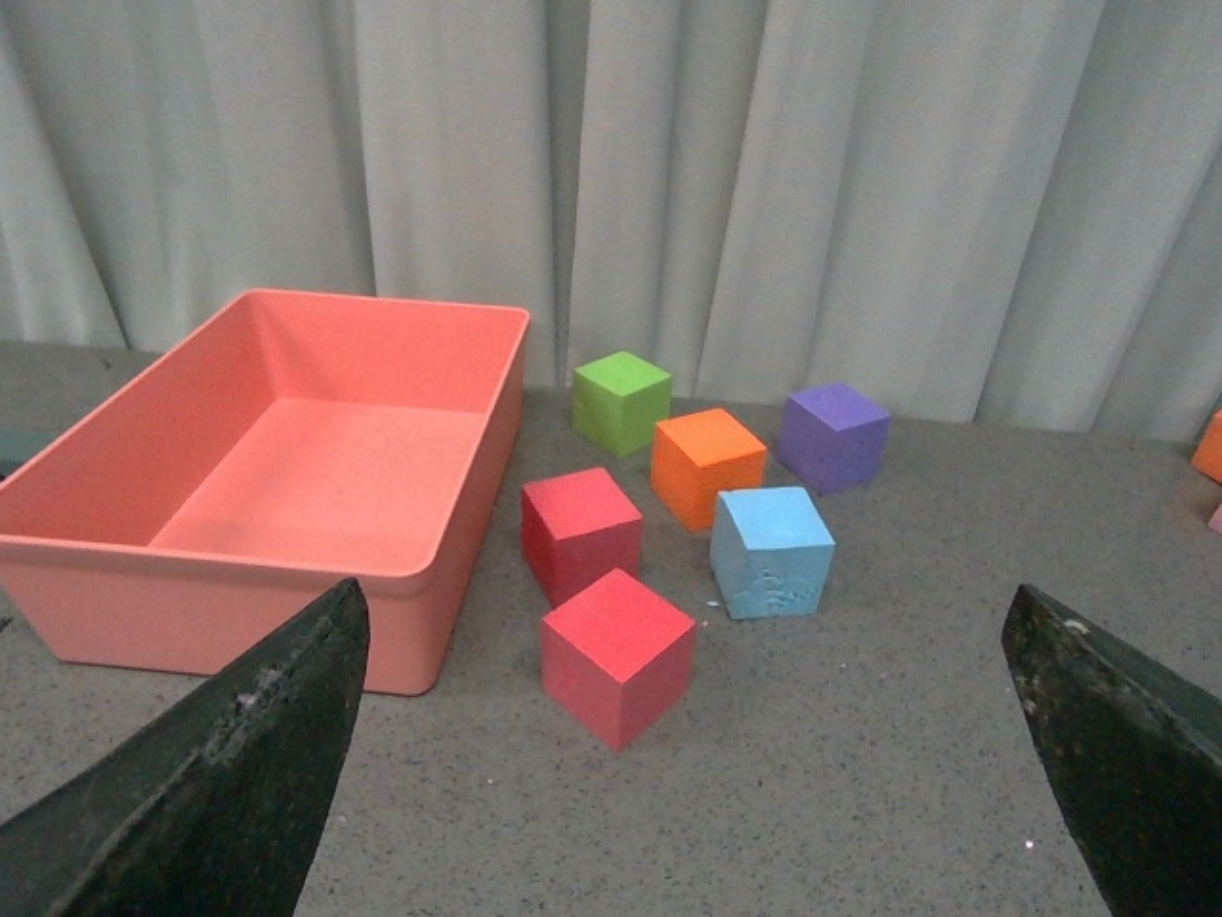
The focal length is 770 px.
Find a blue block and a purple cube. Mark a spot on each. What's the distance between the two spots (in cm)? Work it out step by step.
Blue block: at (770, 553), depth ~ 45.9 cm
Purple cube: at (833, 430), depth ~ 57.7 cm
Gap in the image plane ~ 10.8 cm
Depth gap = 57.7 - 45.9 = 11.8 cm
Total distance = sqrt(gap in the image plane**2 + depth gap**2) = sqrt(10.8**2 + 11.8**2) = 16.0 cm
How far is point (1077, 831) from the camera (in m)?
0.086
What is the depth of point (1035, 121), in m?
0.565
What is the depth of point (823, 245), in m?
0.627
